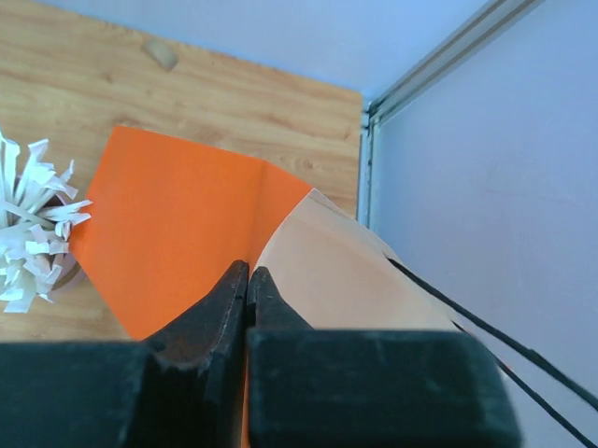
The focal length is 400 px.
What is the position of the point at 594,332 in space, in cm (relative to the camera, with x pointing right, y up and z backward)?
(24.1, -8.9, -34.7)

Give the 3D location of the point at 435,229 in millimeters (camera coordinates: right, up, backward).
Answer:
(179, -7, -546)

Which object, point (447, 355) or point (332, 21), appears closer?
point (447, 355)

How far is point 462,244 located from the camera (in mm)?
498

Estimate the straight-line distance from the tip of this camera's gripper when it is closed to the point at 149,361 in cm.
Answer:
11.1

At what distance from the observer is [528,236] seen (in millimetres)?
418

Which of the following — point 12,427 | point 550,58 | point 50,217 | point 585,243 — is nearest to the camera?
point 12,427

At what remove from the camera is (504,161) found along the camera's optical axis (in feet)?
1.51

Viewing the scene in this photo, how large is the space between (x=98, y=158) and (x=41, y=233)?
0.26 m

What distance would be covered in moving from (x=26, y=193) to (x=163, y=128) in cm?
28.2

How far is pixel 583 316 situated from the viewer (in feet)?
1.17

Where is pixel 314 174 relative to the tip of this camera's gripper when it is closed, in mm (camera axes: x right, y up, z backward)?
(42, 96, -489)

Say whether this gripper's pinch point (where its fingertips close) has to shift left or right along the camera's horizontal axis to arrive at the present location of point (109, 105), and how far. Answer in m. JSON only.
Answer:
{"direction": "left", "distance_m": 0.245}

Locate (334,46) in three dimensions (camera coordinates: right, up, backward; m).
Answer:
(0.051, 0.262, -0.594)

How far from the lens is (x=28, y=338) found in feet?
1.47

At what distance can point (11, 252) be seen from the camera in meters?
0.27

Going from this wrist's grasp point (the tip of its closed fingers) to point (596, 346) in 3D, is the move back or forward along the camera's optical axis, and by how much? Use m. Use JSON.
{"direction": "forward", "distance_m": 0.196}

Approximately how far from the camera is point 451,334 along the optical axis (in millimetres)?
36

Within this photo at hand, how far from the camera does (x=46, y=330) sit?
456 millimetres

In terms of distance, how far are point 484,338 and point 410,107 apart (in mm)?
368

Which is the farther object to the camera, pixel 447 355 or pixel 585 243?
pixel 585 243

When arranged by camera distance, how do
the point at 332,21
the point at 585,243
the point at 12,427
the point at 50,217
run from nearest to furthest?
1. the point at 12,427
2. the point at 50,217
3. the point at 585,243
4. the point at 332,21

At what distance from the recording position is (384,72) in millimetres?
646

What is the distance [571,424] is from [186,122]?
548 millimetres

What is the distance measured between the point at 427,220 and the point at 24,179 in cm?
47.5

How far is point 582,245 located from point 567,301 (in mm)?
51
